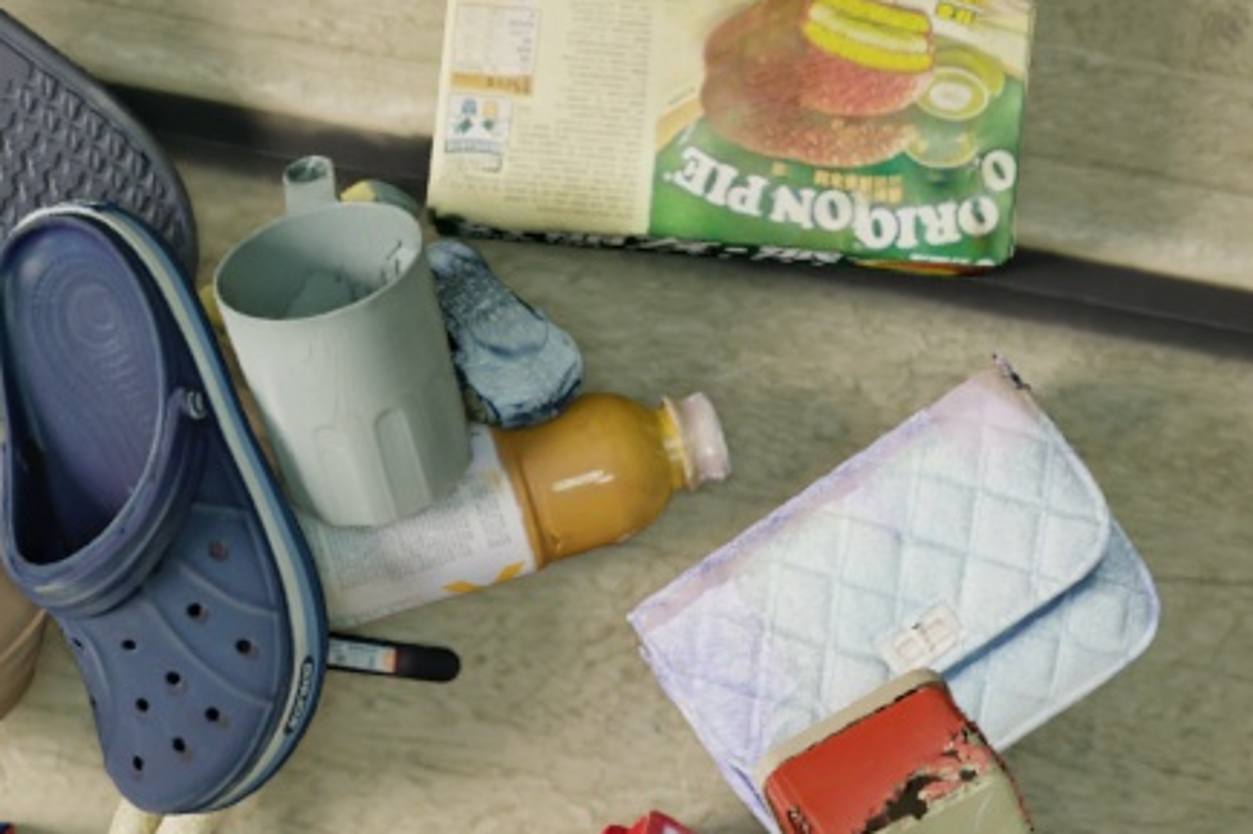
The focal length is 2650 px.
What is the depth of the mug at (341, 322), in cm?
106.4
